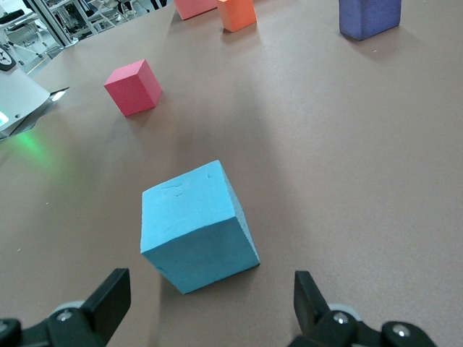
Operator: How far apart are the fingertips and the purple cube at (364, 18)? Round it.
Robot: 0.39 m
